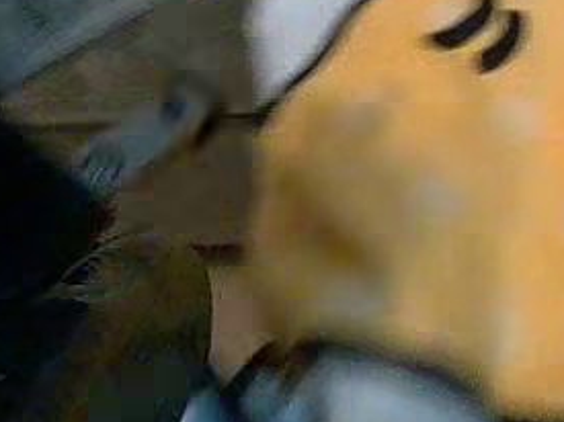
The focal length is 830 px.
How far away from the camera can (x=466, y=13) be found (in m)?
0.197

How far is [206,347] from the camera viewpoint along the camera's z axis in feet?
0.348

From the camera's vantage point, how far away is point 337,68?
21.0 centimetres

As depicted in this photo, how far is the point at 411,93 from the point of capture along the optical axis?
0.630ft
